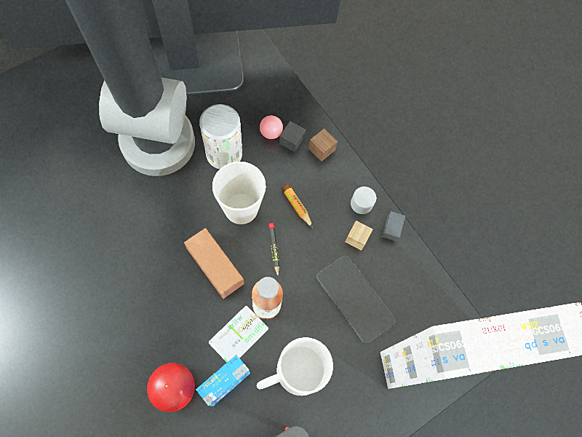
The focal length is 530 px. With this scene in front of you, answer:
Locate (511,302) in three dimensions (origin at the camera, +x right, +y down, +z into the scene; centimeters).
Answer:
(65.9, 25.1, 159.0)

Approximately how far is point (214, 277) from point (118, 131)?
0.919ft

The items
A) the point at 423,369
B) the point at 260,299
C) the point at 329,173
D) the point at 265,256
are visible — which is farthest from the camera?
the point at 329,173

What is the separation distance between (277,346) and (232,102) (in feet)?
1.526

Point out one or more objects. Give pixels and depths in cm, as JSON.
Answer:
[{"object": "can", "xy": [221, 135], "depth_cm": 85.9}, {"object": "box", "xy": [485, 345], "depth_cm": 60.5}, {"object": "pencil", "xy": [274, 247], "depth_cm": 91.8}, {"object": "block", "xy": [292, 136], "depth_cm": 96.9}]

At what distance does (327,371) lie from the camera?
0.812 m

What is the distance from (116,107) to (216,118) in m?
0.156

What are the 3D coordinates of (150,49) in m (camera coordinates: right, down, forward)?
(-0.190, -0.229, 0.723)

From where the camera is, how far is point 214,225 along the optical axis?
3.068 ft

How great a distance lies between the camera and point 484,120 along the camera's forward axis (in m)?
1.800

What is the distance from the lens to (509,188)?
1.718 metres

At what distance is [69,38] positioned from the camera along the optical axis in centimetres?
94.3

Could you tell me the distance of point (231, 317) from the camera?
2.895 ft

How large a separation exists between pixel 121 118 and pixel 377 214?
46.4 centimetres

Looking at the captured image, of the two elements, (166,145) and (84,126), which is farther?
(84,126)

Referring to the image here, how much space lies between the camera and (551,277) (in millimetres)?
1623

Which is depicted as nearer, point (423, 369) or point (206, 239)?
point (423, 369)

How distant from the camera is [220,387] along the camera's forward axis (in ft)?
2.497
